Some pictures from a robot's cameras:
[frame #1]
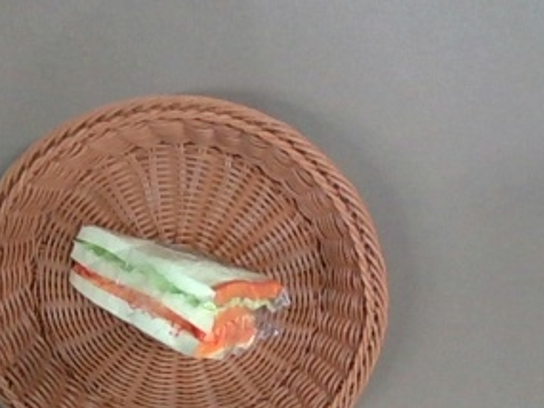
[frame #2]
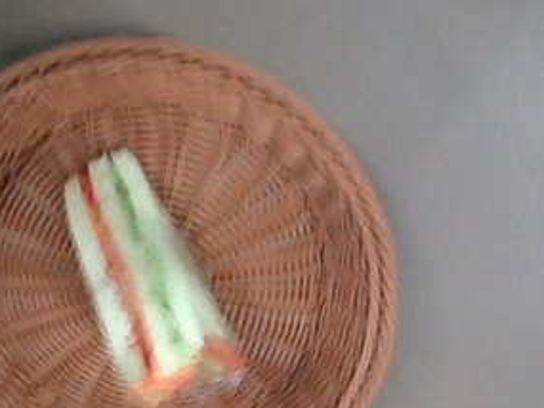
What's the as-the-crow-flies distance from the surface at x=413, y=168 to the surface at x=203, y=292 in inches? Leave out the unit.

5.8

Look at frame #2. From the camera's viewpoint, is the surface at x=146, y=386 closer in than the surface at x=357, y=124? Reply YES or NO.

YES

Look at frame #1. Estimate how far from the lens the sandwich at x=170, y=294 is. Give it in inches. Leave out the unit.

18.2

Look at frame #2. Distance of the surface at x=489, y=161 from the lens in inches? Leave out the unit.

17.6

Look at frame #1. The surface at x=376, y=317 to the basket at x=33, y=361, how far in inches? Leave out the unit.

9.8

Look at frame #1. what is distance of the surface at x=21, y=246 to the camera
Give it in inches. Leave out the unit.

20.1

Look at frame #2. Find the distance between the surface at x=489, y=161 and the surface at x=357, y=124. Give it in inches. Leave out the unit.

3.2

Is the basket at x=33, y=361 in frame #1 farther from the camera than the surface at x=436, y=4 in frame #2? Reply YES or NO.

YES

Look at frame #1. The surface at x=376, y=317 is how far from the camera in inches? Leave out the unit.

20.3

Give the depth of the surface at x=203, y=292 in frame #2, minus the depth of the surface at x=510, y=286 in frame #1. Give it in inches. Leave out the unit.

-6.7

